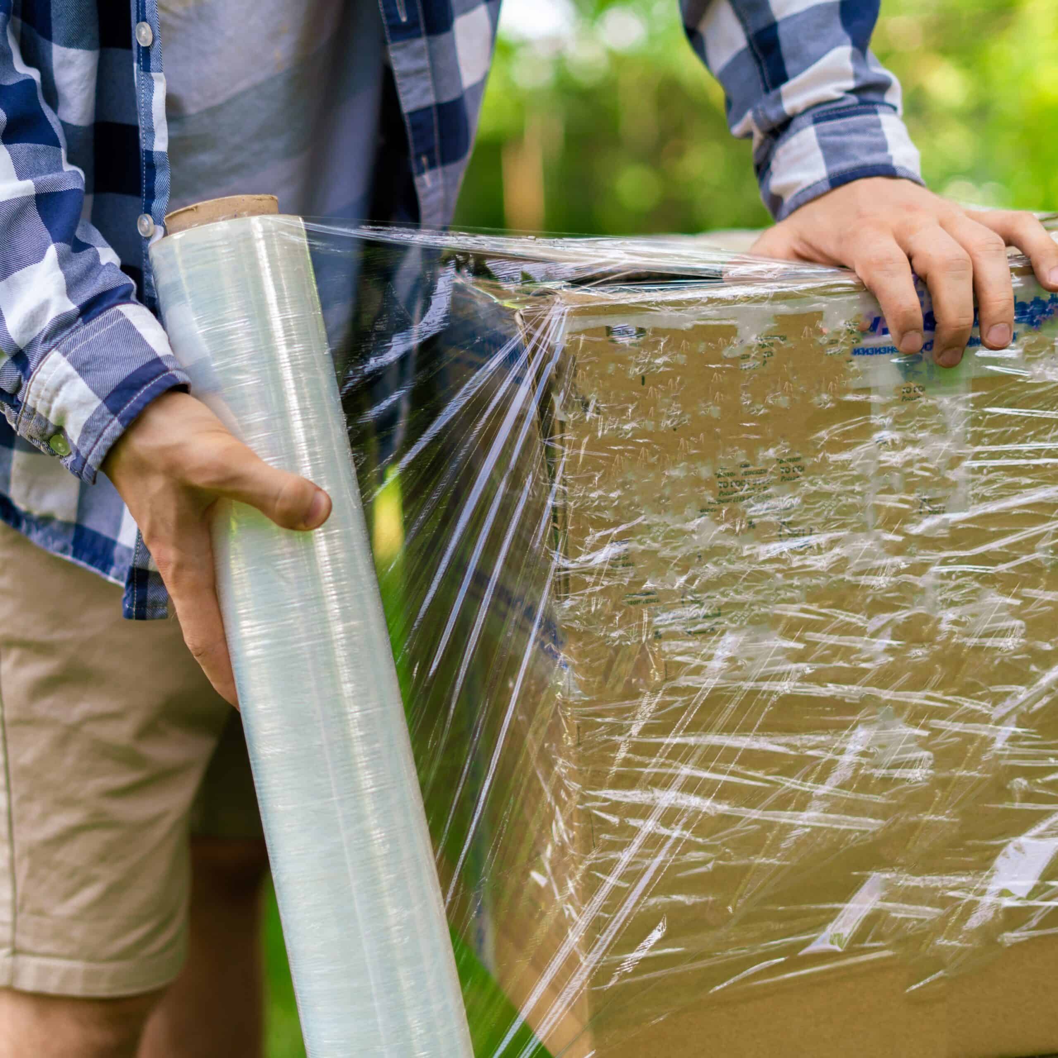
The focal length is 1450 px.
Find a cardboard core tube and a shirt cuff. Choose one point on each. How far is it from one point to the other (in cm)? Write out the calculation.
Cardboard core tube: at (220, 210), depth ≈ 70.2 cm
Shirt cuff: at (95, 387), depth ≈ 69.2 cm
Difference across the image ≈ 10.4 cm
Depth difference = 70.2 − 69.2 = 1.0 cm
Distance = √(difference across the image² + depth difference²) = √(10.4² + 1.0²) = 10.4 cm
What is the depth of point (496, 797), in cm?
78.2
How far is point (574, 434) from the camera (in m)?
0.721
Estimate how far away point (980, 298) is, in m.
0.758
